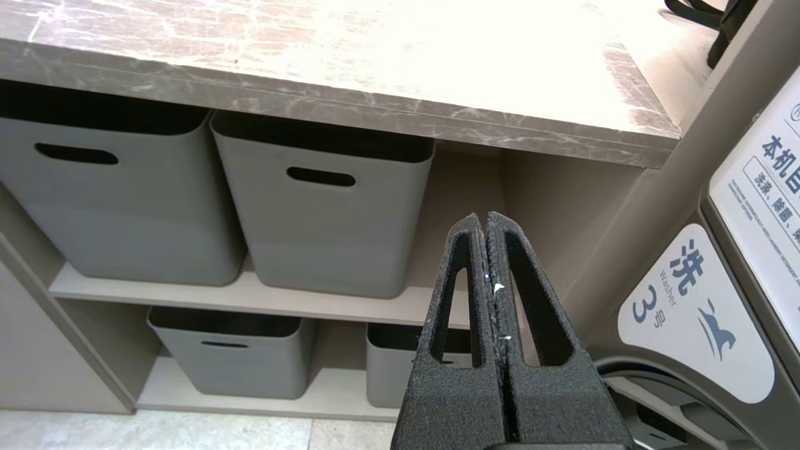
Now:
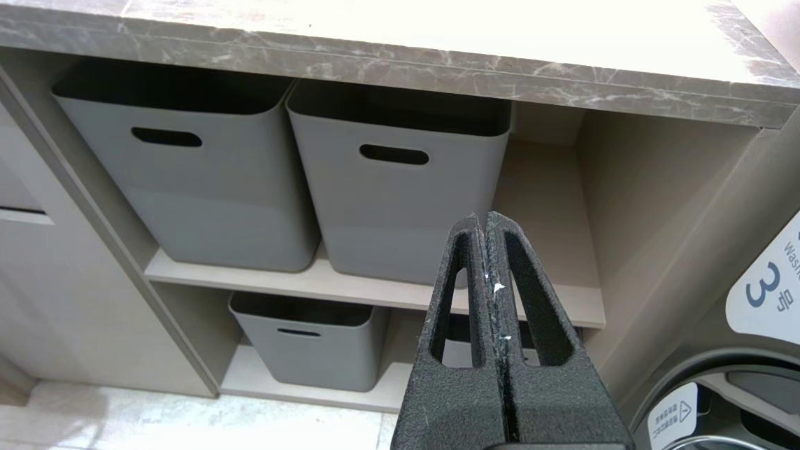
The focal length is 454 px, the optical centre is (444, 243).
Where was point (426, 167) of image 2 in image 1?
[353, 189]
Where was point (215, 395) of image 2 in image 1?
[131, 410]
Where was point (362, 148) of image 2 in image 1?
[289, 170]
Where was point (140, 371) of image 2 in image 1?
[42, 391]
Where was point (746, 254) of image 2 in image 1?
[633, 276]
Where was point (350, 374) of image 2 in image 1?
[279, 382]
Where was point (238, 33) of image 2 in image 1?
[160, 65]
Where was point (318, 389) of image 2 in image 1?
[245, 399]
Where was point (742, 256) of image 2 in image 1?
[630, 277]
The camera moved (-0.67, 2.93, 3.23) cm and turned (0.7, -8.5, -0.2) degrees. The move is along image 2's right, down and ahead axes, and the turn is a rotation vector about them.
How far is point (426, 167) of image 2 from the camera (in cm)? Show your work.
Match in image 1: (353, 189)
Lens distortion: small
Without the rotation = (353, 189) rotated by (-0.7, 8.5, 0.2) degrees = (422, 195)
Shift in y = 195 - 167 = 28 px
Pixels from centre = 195 - 243 = -48 px
Depth = (focal length · move down - pixels from centre · move ahead) / shift = (454 · 2.93 - (-48) · 3.23) / 28 = (1330.22 - (-155.04)) / 28 = 1485.26 / 28 = 53.0 cm
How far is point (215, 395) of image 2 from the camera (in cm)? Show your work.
Match in image 1: (131, 410)
Lens distortion: small
Without the rotation = (131, 410) rotated by (-0.7, 8.5, 0.2) degrees = (220, 401)
Shift in y = 401 - 395 = 6 px, too small to triangulate
Depth ≈ 100.5 cm
